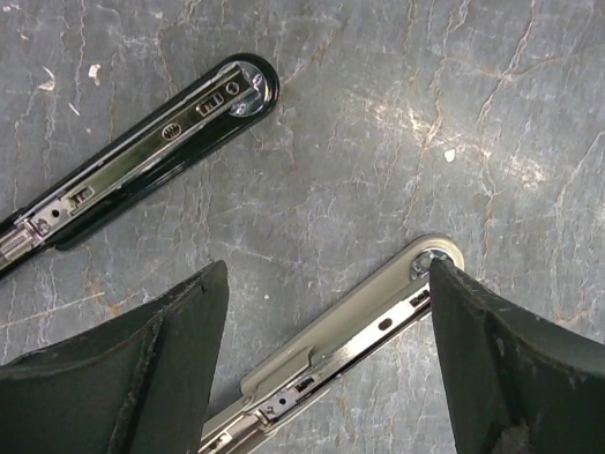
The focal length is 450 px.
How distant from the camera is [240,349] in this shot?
27.5 centimetres

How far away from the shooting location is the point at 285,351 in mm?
270

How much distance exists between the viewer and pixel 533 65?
0.26 metres

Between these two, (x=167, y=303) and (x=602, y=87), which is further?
(x=602, y=87)

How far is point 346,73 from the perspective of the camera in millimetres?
252

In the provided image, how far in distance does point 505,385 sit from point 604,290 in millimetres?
252

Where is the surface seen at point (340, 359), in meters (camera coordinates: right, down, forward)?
(0.021, 0.073, 0.250)

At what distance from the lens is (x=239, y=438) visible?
257mm

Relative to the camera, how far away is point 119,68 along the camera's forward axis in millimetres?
247

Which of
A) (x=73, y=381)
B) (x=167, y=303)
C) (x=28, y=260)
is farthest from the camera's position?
(x=28, y=260)

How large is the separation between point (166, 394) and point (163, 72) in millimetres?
198

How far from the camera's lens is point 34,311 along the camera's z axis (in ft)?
0.87

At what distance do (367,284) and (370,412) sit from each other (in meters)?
0.08

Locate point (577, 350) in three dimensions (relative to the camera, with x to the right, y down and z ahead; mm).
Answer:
(46, 21, 73)

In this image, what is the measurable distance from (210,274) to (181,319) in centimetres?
2.9

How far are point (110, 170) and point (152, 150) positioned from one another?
2.4 centimetres

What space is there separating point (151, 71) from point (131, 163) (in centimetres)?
5.6

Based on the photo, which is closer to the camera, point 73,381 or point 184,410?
point 73,381

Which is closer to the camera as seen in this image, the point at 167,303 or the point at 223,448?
the point at 167,303

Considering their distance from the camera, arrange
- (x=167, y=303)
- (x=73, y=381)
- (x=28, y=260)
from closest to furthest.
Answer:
(x=73, y=381) → (x=167, y=303) → (x=28, y=260)

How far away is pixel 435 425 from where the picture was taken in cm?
28.8

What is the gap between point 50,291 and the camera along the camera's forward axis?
265 mm

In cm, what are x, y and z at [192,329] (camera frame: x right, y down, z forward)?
(-2.7, 2.5, 11.4)
